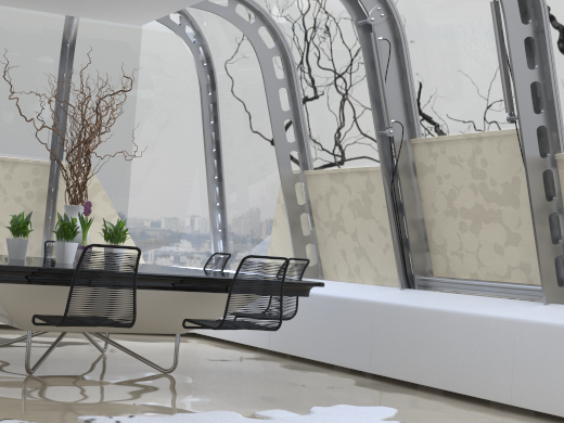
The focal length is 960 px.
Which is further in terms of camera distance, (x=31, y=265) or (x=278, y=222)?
(x=278, y=222)

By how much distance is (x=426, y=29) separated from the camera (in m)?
7.30

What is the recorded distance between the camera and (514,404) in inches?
244

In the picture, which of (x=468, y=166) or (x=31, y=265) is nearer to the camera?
(x=31, y=265)

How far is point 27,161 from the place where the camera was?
9.89 m

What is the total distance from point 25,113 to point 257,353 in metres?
3.41

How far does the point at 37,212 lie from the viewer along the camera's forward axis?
10070 mm

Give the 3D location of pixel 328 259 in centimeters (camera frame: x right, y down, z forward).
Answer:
(43, 45, 898)

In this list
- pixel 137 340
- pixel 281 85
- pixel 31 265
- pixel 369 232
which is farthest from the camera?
pixel 137 340

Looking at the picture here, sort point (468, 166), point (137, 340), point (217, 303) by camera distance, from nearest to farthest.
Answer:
point (217, 303)
point (468, 166)
point (137, 340)

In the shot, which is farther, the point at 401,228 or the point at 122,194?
the point at 122,194

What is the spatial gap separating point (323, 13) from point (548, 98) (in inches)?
97.2

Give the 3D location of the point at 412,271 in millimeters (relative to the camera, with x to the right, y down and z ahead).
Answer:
(1086, 500, 7942)

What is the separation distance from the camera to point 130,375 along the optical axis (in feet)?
22.4

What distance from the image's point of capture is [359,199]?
8.35m

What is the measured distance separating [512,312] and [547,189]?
88 cm

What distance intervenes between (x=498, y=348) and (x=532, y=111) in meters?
1.60

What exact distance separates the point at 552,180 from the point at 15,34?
5.65 meters

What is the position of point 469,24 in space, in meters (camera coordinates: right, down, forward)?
(1.35, -1.35, 6.91)

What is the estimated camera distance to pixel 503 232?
6.94m

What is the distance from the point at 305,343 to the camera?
8357mm

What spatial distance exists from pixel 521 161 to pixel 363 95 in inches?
73.7

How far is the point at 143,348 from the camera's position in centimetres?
873
